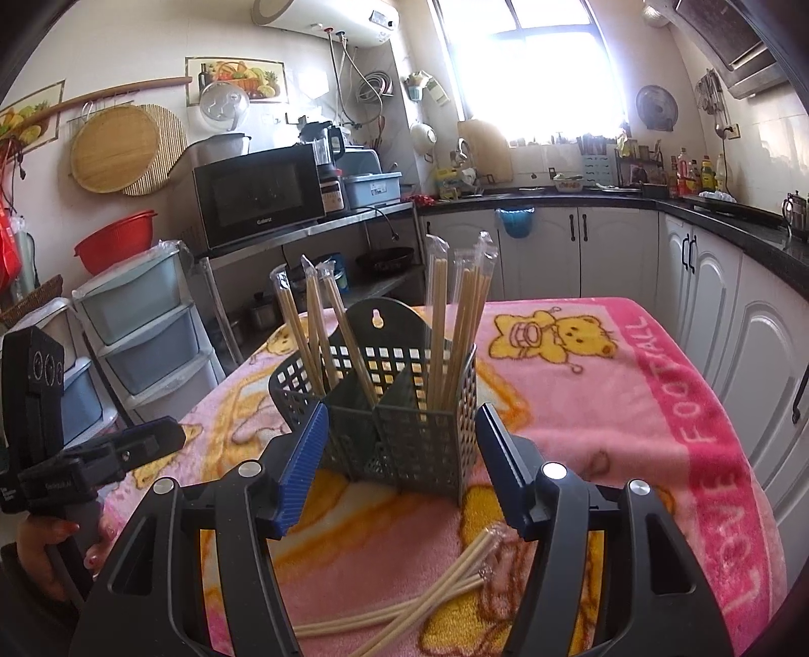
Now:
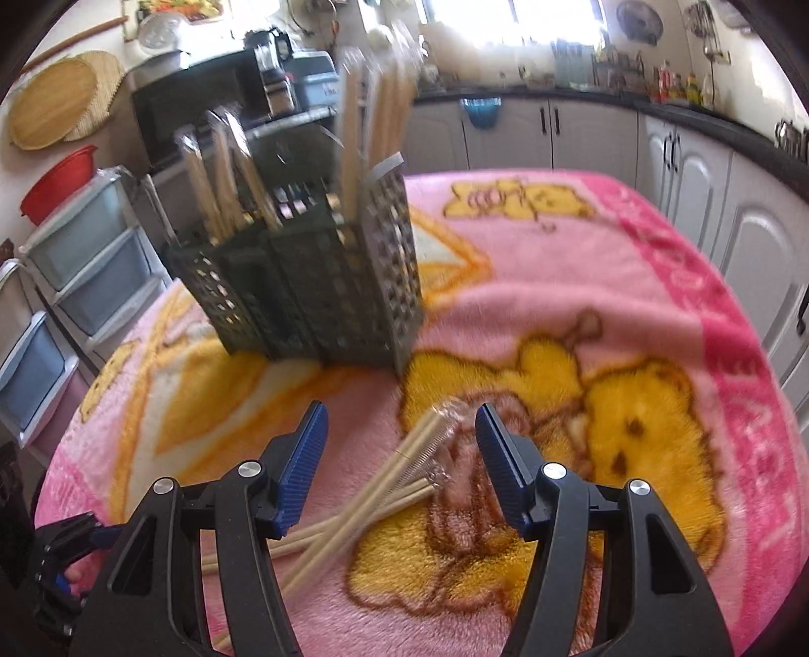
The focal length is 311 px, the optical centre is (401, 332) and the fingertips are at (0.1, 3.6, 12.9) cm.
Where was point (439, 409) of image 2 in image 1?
[489, 530]
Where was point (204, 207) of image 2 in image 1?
[298, 345]
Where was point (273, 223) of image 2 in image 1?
[364, 377]
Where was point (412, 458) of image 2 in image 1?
[470, 562]
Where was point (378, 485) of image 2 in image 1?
[446, 580]
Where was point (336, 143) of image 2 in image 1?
[427, 326]
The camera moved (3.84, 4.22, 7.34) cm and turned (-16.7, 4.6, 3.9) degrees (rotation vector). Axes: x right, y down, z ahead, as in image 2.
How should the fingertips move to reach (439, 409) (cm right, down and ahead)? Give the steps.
Match in image 1: (489, 530)
Lens distortion: too large to triangulate
Depth ≈ 16.3 cm
Right of the camera = (x - centre x) × depth / focal length = (439 - 401) × 16.3 / 311 = 2.0 cm
Down from the camera = (y - centre y) × depth / focal length = (409 - 332) × 16.3 / 311 = 4.0 cm
From the fingertips = (right, down, depth) - fingertips = (2.0, 4.0, 16.3) - (0.1, 3.6, 12.9) = (1.9, 0.4, 3.4) cm
Would closing now pinch that exact spot? no
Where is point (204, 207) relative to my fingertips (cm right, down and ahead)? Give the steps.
Match in image 1: (298, 345)
Lens distortion: too large to triangulate
Depth ≈ 20.8 cm
Right of the camera ≈ -16.6 cm
Down from the camera ≈ -10.6 cm
From the fingertips = (right, down, depth) - fingertips = (-16.6, -10.6, 20.8) - (0.1, 3.6, 12.9) = (-16.7, -14.2, 7.9) cm
Would closing now pinch that exact spot? no
